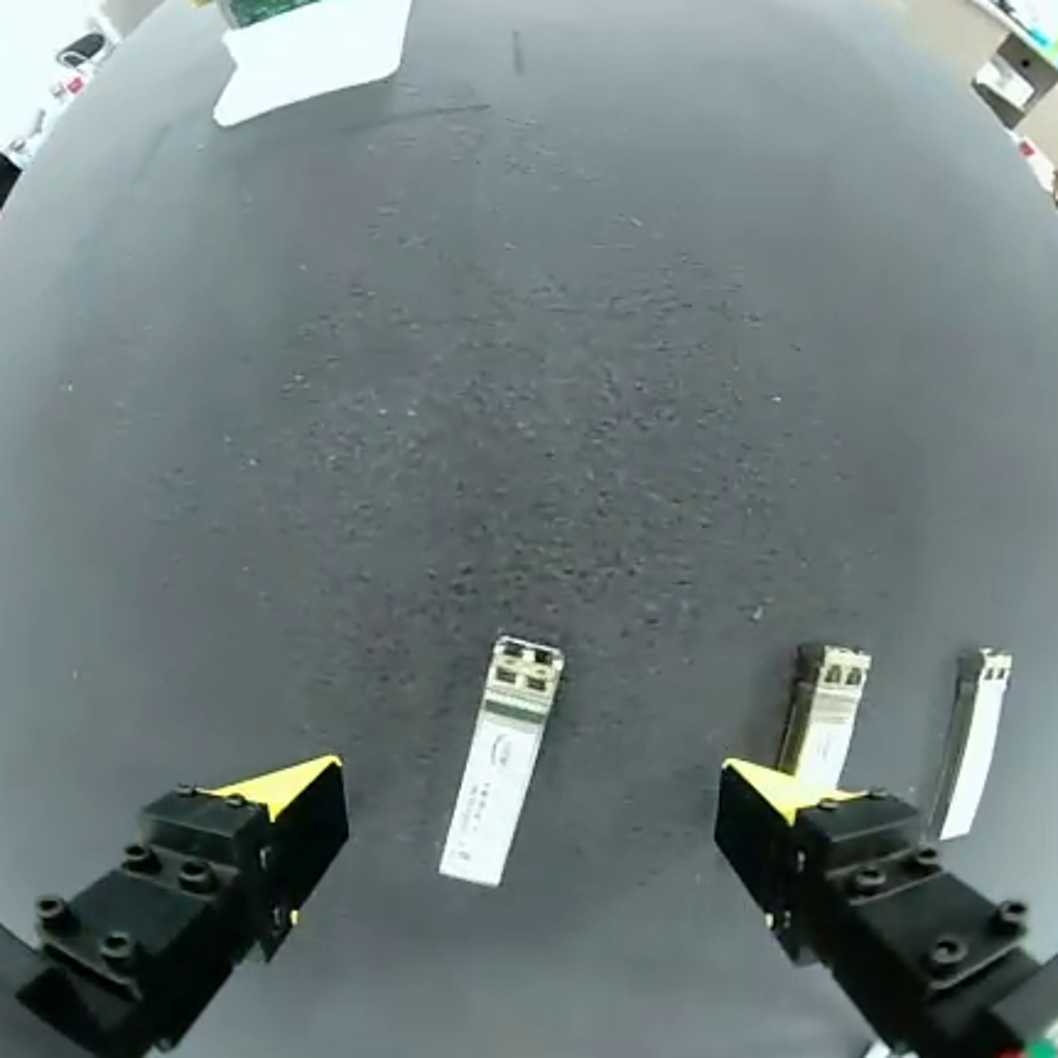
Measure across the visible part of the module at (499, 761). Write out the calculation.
True size ≈ 1.4 cm
Edge pixels: (469, 754), (534, 770)
Size in pixels = √((534 − 469)² + (770 − 754)²) = 67 px
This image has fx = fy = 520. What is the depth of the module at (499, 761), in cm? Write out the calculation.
Depth = focal length × true size ÷ size in pixels = 520 × 1.4 ÷ 67 = 10.9 cm
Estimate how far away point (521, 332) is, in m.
0.114
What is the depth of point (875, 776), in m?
0.108
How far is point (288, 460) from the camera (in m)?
0.113
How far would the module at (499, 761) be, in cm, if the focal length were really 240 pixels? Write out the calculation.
Depth = focal length × true size ÷ size in pixels = 240 × 1.4 ÷ 67 = 5.0 cm
